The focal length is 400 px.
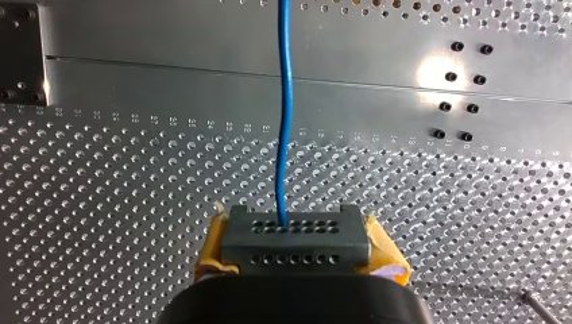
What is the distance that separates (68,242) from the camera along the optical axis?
0.48 metres

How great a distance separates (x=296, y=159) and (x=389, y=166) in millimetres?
104

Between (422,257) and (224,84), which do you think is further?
(422,257)

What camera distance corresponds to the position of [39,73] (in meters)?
0.42

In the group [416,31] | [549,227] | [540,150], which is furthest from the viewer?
[549,227]

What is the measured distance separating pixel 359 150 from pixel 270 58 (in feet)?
0.45

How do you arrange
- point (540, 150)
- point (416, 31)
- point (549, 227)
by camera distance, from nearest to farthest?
point (416, 31) < point (540, 150) < point (549, 227)

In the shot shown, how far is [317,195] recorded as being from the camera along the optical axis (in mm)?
463

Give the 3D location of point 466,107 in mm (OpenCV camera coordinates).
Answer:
(189, -70, 433)

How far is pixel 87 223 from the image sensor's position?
0.47 metres

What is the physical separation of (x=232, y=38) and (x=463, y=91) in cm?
24.6

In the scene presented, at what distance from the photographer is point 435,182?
1.507 feet

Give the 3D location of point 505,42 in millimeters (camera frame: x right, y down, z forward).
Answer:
(220, -133, 413)

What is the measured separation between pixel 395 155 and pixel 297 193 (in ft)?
0.39

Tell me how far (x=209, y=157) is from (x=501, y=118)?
1.042 feet

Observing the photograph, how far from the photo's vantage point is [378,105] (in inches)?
17.04

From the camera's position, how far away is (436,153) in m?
0.45

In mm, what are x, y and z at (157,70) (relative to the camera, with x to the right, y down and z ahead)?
(-135, -106, 421)

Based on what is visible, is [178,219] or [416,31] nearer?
[416,31]

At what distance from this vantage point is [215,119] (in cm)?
43.7

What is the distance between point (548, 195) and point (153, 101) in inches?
17.78

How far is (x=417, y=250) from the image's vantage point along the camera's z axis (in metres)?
0.49

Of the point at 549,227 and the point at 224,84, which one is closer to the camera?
the point at 224,84
